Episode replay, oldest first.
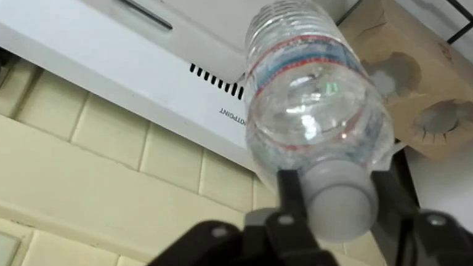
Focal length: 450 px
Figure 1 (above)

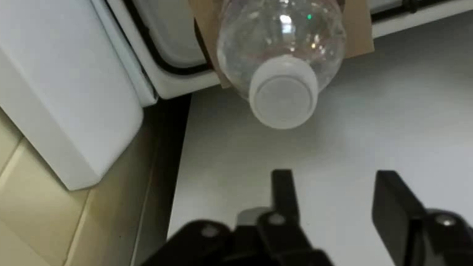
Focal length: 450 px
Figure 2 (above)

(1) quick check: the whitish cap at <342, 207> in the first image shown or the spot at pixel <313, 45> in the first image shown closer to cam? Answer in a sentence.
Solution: The whitish cap at <342, 207> in the first image shown is the nearer one.
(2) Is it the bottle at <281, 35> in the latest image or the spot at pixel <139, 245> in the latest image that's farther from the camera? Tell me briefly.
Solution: The spot at pixel <139, 245> in the latest image.
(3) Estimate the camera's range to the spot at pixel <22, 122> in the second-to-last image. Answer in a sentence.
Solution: That's 0.482 m.
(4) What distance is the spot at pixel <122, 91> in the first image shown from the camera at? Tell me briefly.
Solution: About 0.539 m.
